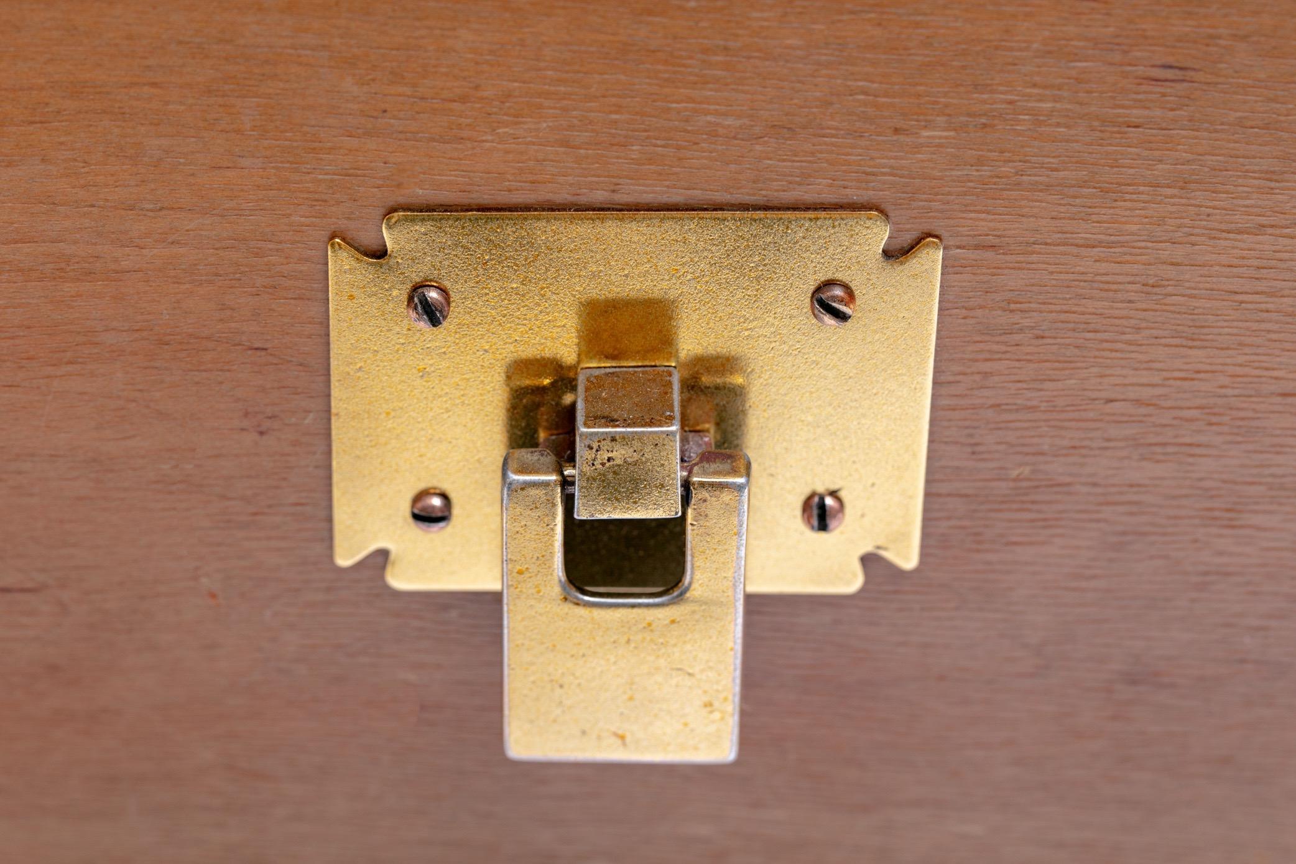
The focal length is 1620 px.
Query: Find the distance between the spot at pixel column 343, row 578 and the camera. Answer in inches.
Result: The spot at pixel column 343, row 578 sits about 7 in away.
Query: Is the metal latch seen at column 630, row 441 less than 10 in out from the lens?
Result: yep
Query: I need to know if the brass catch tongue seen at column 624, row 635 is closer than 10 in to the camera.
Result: yep
